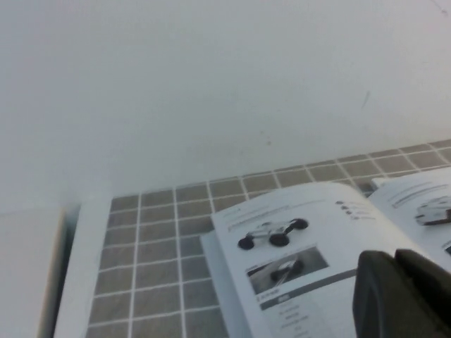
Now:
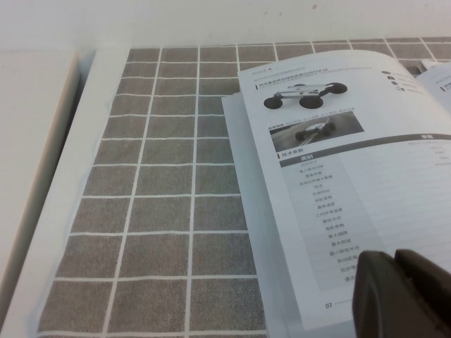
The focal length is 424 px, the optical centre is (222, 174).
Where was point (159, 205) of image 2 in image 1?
out of view
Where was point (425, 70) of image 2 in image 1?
[376, 188]
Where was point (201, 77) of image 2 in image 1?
[179, 219]
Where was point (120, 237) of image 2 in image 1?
out of view
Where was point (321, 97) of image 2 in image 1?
[287, 234]
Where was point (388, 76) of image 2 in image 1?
[342, 206]
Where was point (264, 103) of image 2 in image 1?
[238, 245]
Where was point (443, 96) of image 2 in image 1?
[396, 214]
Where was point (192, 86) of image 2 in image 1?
[172, 228]
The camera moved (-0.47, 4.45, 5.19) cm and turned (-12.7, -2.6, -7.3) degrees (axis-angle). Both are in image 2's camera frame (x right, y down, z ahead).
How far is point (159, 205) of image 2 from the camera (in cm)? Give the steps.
Match in image 1: out of view, so can't triangulate
Depth: about 34.6 cm
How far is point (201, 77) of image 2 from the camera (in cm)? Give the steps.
Match in image 1: (179, 219)
Lens distortion: small
Corrected for the turn = (179, 219) rotated by (12.7, 2.6, 7.3) degrees = (199, 120)
Shift in y = 120 - 77 = 43 px
Pixels from centre = 120 - 174 = -54 px
Depth = (focal length * move down - pixels from centre * move ahead) / shift = (424 * 4.45 - (-54) * 5.19) / 43 = (1886.8 - (-280.26)) / 43 = 2167.06 / 43 = 50.4 cm
